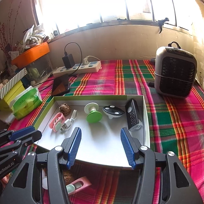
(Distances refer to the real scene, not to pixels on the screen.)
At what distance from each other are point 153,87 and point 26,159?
32.5 cm

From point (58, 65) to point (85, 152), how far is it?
61.2 centimetres

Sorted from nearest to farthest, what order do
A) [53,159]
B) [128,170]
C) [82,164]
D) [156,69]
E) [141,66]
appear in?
1. [53,159]
2. [128,170]
3. [82,164]
4. [156,69]
5. [141,66]

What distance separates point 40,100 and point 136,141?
336 millimetres

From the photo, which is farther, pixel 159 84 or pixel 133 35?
pixel 133 35

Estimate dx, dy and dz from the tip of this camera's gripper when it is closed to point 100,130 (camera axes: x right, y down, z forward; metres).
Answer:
(-0.001, 0.018, 0.065)

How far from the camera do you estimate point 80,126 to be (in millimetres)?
208

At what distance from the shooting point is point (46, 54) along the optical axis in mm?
490

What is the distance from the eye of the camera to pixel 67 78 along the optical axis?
1.268 ft

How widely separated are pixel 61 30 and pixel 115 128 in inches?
24.62

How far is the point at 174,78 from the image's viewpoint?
18.2cm

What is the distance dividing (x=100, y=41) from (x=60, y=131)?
0.483 metres

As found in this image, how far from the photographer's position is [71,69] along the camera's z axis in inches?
16.70

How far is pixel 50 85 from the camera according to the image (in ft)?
1.319

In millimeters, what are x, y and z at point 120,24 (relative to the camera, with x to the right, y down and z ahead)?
(99, -402, 370)

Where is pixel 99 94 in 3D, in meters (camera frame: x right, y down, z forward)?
(-0.007, -0.022, 0.278)

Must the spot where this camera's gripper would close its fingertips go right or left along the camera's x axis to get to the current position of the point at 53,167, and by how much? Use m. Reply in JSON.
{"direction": "left", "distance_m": 0.033}

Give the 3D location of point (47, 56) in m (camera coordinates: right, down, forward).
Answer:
(-0.359, -0.306, 0.511)

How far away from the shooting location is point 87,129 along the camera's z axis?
19.9cm

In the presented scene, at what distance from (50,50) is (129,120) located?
650mm

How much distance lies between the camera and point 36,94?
286 mm

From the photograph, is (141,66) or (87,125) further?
(141,66)

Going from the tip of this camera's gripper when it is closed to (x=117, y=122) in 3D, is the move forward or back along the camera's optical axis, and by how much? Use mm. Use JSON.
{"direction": "forward", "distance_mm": 73}

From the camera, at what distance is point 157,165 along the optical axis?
0.060 meters

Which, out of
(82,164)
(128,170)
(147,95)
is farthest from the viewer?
(147,95)

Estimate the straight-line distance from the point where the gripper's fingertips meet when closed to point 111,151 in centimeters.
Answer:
5.9

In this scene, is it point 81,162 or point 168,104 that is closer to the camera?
point 81,162
